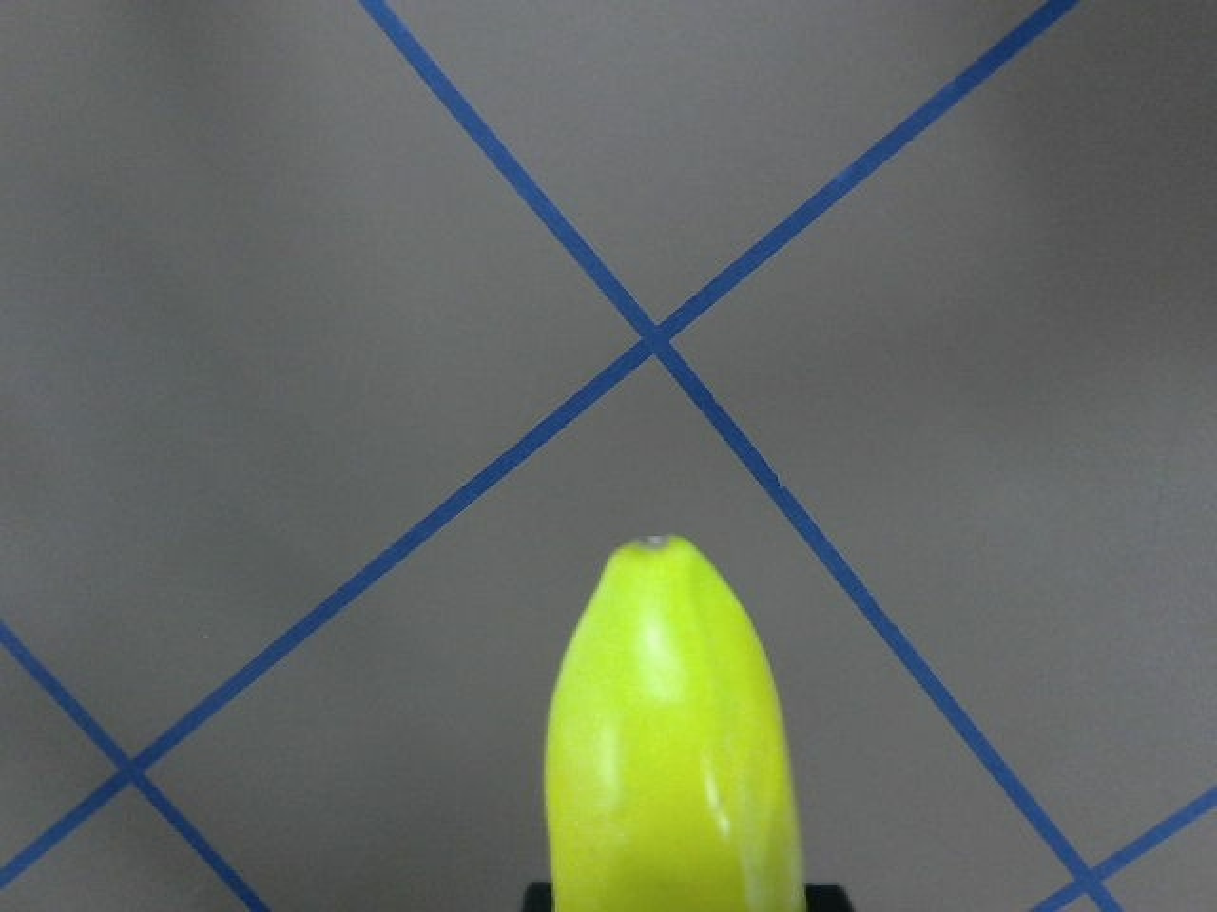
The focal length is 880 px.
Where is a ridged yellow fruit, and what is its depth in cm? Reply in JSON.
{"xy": [670, 797], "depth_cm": 12.5}
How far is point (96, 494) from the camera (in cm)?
49.3
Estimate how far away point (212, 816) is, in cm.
52.2
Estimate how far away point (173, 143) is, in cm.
45.9
